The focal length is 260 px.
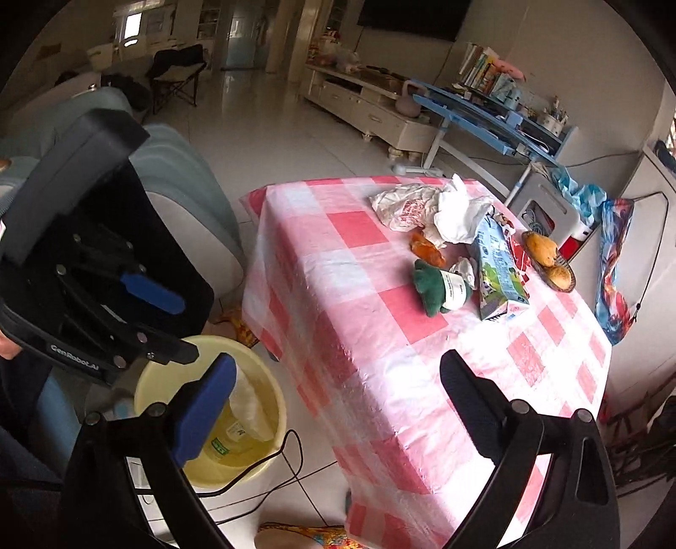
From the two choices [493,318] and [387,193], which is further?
[387,193]

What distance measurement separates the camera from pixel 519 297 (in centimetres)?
23.1

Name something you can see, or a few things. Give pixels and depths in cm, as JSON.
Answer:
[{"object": "loose checked tablecloth", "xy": [359, 338], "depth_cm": 20.2}, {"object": "milk carton", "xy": [499, 270], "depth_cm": 25.4}]

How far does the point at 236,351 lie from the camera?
1.077 feet

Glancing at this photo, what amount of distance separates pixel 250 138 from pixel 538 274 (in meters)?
1.627

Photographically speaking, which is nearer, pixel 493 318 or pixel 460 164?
pixel 493 318

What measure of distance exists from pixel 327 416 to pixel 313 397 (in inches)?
1.66

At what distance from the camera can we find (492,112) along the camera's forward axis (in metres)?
1.061

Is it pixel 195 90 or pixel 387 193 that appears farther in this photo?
pixel 195 90

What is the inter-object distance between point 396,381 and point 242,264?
0.501 m

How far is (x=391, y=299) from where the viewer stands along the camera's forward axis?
23.7 centimetres

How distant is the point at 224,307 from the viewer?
0.661 metres

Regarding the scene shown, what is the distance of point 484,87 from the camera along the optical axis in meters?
1.002

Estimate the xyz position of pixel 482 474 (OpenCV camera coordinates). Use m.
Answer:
(0.116, 0.153, 0.142)

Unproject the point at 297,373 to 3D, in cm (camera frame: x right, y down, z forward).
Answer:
(-6.0, 13.4, 37.0)

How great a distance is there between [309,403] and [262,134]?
5.367ft

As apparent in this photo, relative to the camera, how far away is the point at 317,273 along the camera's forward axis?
233 mm

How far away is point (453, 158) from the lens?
4.938 ft
